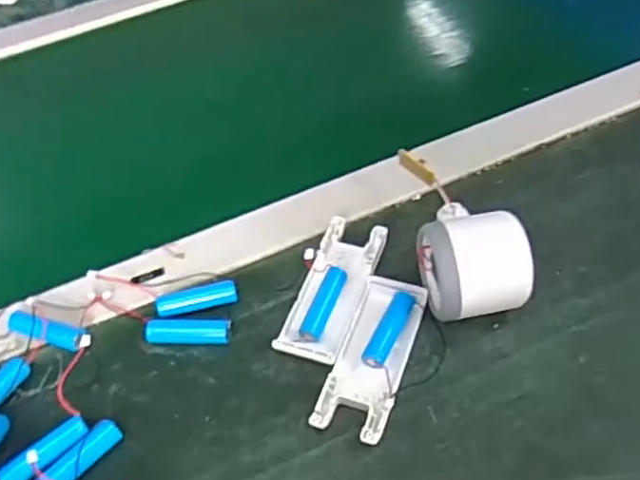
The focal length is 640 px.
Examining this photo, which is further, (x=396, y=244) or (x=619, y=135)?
(x=619, y=135)

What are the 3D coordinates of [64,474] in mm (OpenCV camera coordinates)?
(-137, 126, 339)

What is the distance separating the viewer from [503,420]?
0.349 meters

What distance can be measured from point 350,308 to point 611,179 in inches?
8.30

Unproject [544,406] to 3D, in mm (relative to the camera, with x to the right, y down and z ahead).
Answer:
(125, 93, 351)

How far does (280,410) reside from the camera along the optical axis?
36.4 cm

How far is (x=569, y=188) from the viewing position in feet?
1.488

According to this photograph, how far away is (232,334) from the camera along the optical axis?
0.403m

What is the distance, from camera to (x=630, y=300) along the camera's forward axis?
0.393m

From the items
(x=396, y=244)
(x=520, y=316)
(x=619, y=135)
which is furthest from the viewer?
(x=619, y=135)

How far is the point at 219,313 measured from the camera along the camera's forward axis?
41.2cm

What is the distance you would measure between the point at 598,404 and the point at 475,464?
80mm

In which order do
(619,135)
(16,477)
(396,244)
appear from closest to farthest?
1. (16,477)
2. (396,244)
3. (619,135)

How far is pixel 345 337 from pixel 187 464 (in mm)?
116

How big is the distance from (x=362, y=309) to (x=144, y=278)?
0.150 m

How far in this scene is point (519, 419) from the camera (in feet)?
1.141

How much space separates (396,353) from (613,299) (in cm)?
14.1

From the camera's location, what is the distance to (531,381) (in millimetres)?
361

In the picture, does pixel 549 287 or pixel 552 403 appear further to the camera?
pixel 549 287

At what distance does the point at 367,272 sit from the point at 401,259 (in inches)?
1.07

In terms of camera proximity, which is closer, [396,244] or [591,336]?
[591,336]

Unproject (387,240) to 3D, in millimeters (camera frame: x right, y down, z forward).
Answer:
(46, 1, 436)

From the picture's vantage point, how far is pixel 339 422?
357mm
